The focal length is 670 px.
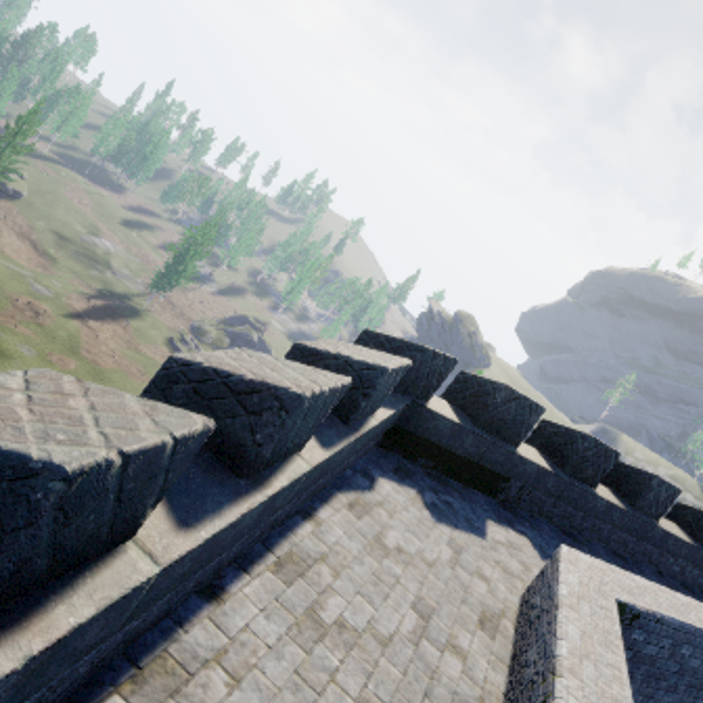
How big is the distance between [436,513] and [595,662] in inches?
162

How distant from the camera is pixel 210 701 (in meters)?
5.60

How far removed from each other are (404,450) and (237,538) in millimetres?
6632

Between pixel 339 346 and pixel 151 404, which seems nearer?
pixel 151 404

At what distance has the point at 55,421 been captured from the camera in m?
3.88

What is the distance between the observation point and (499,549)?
38.7 feet

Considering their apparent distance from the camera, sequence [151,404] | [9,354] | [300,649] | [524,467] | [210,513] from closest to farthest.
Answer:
[151,404] < [210,513] < [300,649] < [524,467] < [9,354]

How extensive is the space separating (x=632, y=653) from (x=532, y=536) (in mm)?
3027

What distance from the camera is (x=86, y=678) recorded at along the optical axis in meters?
5.10

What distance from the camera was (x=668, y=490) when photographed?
54.8 ft

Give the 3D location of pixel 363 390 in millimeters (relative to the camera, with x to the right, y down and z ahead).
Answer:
(214, 453, 8810)

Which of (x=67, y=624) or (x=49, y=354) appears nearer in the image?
(x=67, y=624)

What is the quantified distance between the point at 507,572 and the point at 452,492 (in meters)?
1.94

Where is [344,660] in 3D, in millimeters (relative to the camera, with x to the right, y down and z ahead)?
(14, 2866, 6943)

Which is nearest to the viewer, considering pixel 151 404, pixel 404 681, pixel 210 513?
pixel 151 404

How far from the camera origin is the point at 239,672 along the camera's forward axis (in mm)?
6031

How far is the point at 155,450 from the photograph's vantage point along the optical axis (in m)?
4.00

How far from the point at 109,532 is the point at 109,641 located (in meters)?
0.96

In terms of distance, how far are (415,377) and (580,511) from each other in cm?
624

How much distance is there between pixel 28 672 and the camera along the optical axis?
3.79 meters

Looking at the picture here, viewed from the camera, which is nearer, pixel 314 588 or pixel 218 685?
pixel 218 685

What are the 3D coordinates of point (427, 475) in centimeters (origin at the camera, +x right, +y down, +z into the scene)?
(151, 223, 1273)

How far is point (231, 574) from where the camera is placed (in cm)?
698
